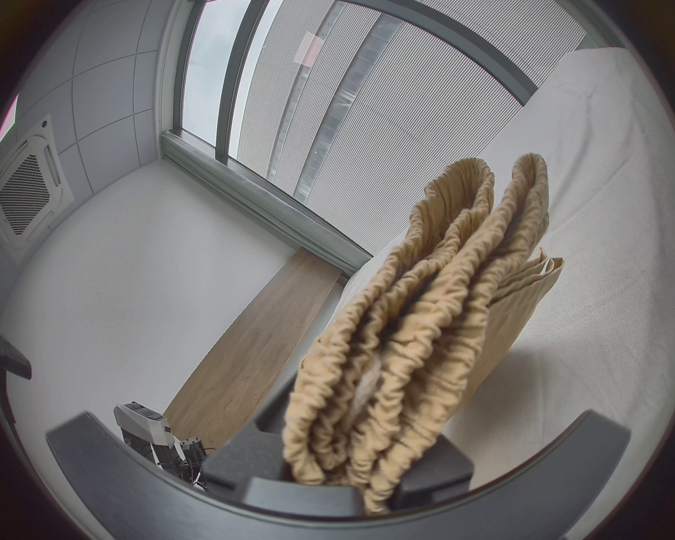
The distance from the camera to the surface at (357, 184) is 104.7 centimetres.
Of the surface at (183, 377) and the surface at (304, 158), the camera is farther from the surface at (304, 158).
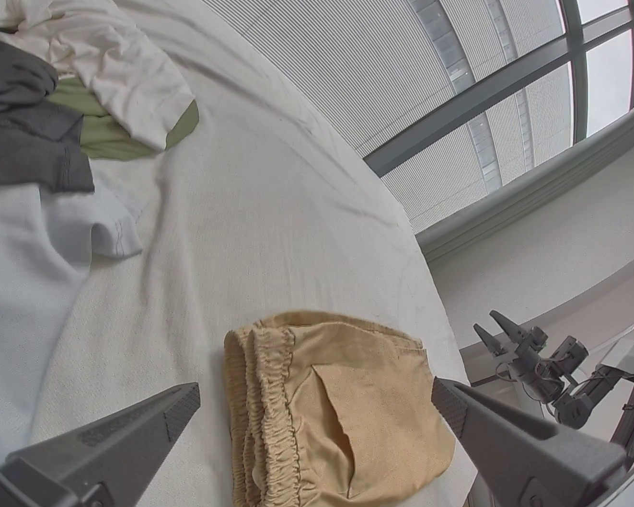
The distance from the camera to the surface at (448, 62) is 99.6 centimetres.
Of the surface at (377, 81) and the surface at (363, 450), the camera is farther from the surface at (377, 81).
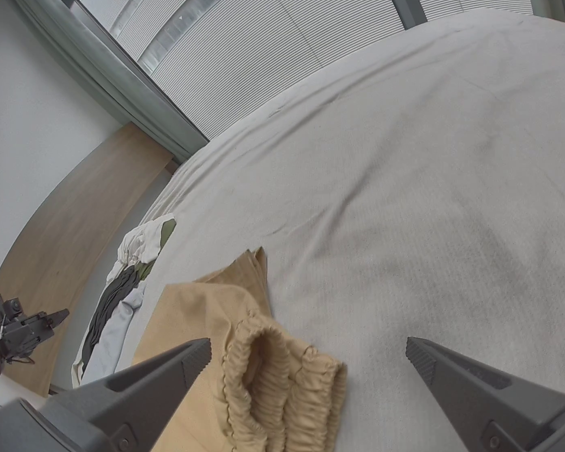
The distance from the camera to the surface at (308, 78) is 81.4 centimetres.
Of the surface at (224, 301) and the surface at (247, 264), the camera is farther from the surface at (247, 264).
